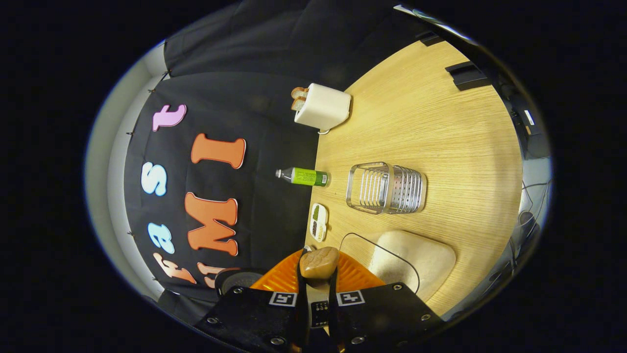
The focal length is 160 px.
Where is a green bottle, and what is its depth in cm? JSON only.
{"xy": [303, 176], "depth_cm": 55.2}
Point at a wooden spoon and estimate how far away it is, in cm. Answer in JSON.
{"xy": [319, 264], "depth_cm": 9.6}
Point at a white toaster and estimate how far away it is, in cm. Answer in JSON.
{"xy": [321, 106], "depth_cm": 42.5}
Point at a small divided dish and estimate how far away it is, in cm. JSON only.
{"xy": [318, 222], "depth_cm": 63.0}
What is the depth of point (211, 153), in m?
0.671
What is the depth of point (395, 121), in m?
0.282
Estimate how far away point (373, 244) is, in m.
0.311
